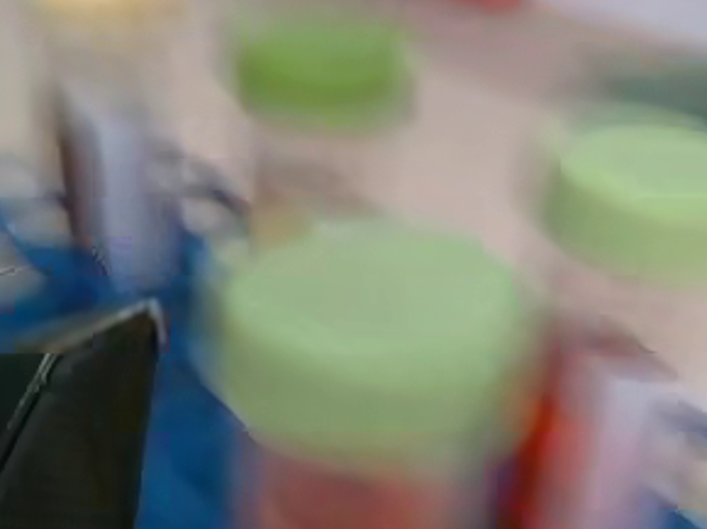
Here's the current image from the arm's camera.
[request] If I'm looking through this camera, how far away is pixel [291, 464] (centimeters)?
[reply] 11.2 cm
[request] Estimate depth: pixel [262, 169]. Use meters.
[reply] 0.196 m
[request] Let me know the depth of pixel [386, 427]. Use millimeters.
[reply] 105 mm
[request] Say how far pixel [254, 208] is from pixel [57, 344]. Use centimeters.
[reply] 12.0 cm
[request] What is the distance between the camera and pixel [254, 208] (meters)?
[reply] 0.202 m
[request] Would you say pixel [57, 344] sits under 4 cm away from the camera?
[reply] no
